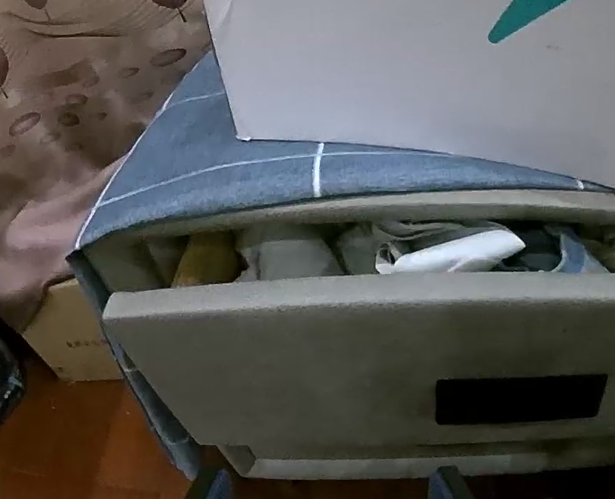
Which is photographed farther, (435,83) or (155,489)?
(155,489)

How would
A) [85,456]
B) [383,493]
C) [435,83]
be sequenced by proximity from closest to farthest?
1. [435,83]
2. [383,493]
3. [85,456]

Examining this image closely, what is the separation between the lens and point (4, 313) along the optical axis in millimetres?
589

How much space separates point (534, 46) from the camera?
16.4 centimetres

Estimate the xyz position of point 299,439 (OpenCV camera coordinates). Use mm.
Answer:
(-6, 126, 285)

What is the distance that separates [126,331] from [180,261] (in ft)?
0.27

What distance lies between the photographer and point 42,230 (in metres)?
0.59

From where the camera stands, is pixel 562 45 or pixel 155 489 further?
pixel 155 489

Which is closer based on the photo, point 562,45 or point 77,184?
point 562,45

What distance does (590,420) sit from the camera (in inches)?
9.31

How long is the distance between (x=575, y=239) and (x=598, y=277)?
0.04 meters

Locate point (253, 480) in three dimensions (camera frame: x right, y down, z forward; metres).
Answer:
(-0.075, 0.305, 0.549)

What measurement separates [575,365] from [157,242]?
0.849 ft

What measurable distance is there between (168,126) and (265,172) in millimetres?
123

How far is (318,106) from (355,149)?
30 millimetres

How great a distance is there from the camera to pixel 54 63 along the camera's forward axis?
0.49m

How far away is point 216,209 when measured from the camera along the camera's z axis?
0.21 metres

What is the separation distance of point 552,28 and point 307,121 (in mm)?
132

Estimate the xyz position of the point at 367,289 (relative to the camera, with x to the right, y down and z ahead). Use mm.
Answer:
(26, 17, 196)

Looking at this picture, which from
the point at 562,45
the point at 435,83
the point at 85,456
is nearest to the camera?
the point at 562,45

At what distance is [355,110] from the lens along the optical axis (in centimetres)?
22.4

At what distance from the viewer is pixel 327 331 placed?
0.21 m

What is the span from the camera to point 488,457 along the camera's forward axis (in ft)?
1.33
